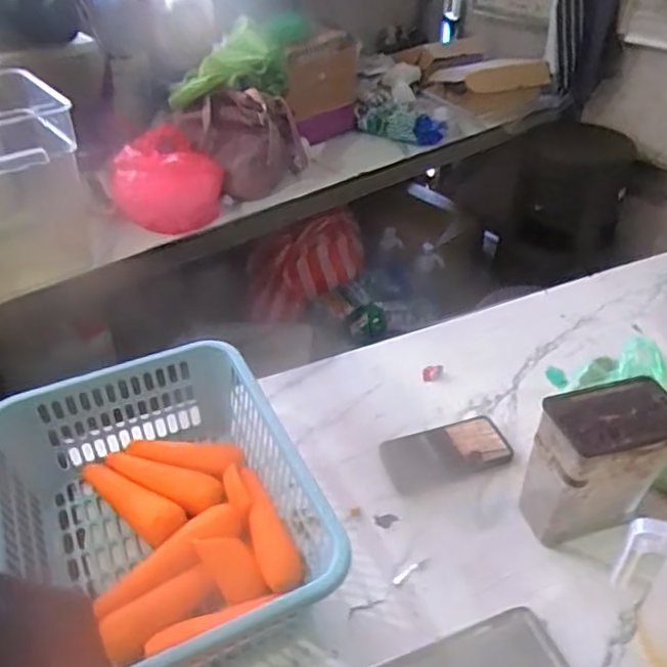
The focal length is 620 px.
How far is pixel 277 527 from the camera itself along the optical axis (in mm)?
712

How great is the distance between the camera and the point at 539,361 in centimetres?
99.1

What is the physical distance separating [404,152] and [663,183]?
990mm

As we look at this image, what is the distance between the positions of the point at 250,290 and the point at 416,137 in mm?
718

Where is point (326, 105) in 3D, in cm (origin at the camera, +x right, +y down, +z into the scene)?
(-1.7, -58.3, 159.0)

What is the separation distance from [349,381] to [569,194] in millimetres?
1632

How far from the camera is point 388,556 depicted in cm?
71.4

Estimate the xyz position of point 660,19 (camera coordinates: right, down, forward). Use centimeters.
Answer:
(90.8, -87.1, 172.3)

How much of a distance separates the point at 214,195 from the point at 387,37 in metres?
1.339

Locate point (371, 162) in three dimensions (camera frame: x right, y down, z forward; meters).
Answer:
(0.101, -0.453, 1.640)

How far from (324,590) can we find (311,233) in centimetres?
150.1

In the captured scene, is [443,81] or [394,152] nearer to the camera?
[394,152]

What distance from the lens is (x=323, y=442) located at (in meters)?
0.845

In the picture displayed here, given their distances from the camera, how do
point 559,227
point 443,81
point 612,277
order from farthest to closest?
point 559,227
point 443,81
point 612,277

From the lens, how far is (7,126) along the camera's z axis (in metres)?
1.051

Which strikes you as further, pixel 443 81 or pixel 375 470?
pixel 443 81

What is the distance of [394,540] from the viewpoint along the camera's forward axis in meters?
0.730

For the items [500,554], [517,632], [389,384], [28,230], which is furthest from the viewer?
[28,230]

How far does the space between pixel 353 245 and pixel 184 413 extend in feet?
3.939

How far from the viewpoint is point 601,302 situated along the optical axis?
3.519 feet

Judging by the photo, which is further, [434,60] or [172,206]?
[434,60]

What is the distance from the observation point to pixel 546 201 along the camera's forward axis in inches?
89.14

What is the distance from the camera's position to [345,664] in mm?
630
